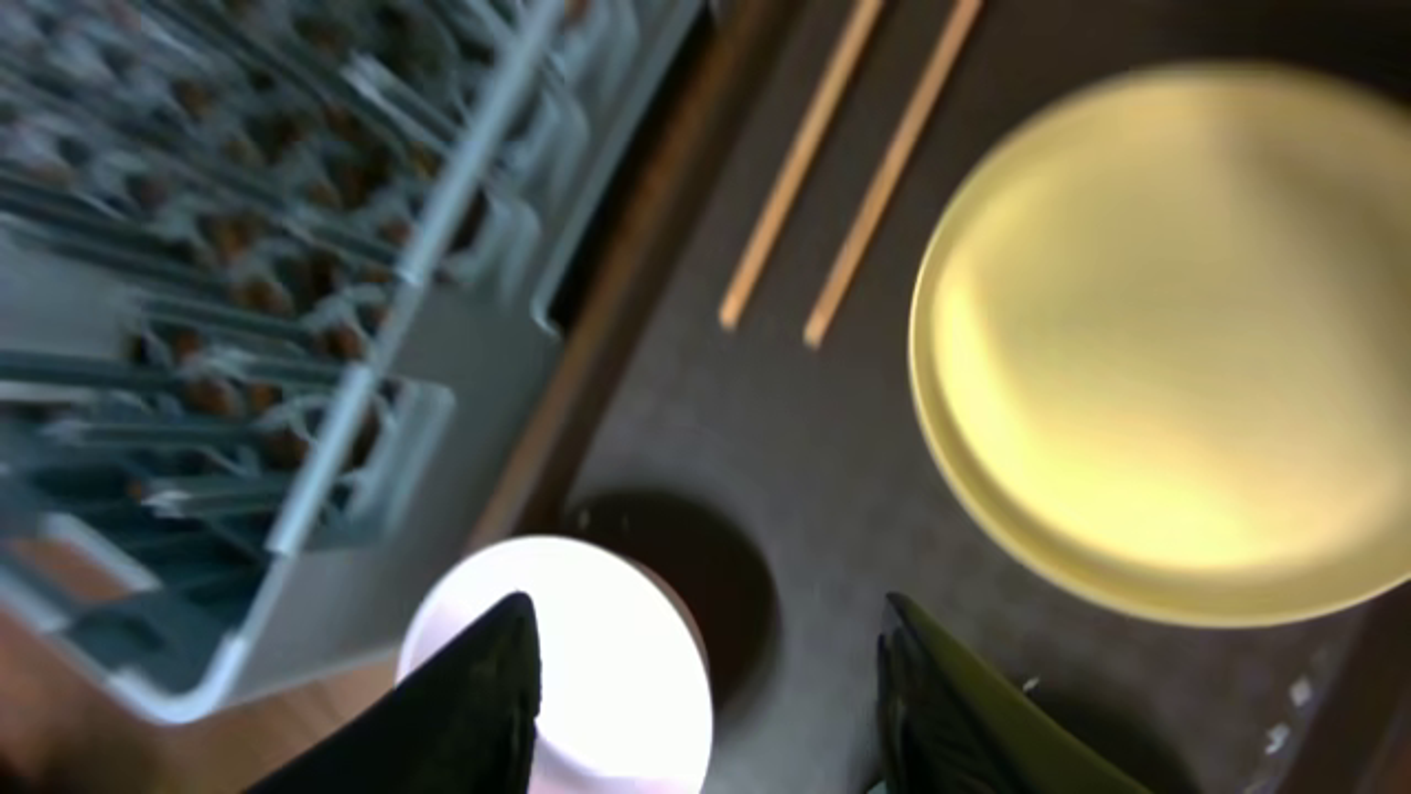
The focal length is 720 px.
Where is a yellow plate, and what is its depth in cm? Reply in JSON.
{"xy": [1162, 305], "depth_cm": 25.3}
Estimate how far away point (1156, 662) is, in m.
0.248
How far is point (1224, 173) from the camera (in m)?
0.246
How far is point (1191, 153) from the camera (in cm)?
24.8
